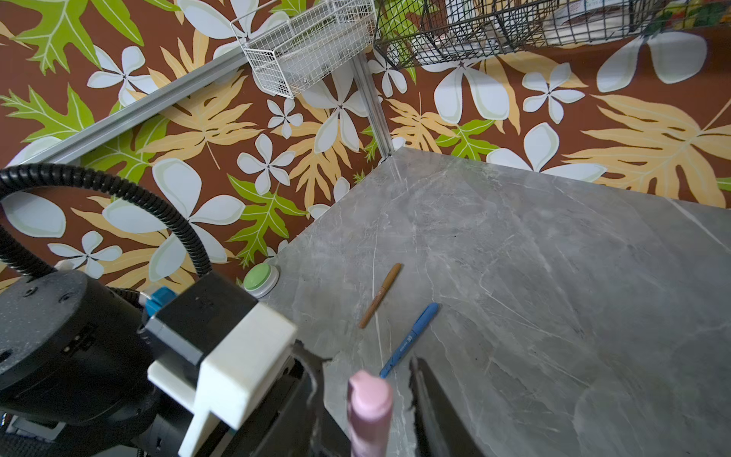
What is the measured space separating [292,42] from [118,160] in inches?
17.27

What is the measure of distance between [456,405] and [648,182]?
46.1cm

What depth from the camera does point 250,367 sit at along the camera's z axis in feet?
0.30

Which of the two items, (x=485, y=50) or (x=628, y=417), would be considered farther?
(x=485, y=50)

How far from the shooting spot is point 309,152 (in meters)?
0.75

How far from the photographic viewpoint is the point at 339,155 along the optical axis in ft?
2.68

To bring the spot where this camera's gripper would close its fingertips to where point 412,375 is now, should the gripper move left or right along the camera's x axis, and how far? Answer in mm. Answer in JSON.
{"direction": "right", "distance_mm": 19}

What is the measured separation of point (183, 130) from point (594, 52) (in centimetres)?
75.2

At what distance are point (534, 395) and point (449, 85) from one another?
569mm

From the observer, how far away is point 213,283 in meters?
0.11

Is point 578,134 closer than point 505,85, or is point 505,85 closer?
point 578,134

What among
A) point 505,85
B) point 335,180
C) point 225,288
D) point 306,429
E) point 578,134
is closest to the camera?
point 306,429

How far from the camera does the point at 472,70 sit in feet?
1.74

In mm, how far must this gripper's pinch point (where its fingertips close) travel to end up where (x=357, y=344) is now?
375

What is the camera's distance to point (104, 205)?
51.5 cm

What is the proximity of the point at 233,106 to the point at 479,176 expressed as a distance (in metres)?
0.60

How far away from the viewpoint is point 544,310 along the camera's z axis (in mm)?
368

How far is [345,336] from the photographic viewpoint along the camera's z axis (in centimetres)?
46.1

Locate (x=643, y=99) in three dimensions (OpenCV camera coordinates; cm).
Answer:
(40.1, -17.2, 37.0)

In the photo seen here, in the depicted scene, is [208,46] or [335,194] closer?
[208,46]

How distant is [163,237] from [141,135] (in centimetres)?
21.1

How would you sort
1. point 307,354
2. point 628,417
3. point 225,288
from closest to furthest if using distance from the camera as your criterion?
1. point 225,288
2. point 307,354
3. point 628,417

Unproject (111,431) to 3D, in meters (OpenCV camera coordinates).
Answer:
(-0.150, 0.113, 0.152)

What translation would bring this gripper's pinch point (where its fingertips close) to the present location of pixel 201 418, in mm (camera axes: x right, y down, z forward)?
(-64, 21, 9)

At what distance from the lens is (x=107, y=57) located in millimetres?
458

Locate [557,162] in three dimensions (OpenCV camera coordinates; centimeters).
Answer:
(38.5, -12.3, 51.4)

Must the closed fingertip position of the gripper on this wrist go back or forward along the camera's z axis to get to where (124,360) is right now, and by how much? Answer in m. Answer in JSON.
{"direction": "forward", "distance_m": 0.048}
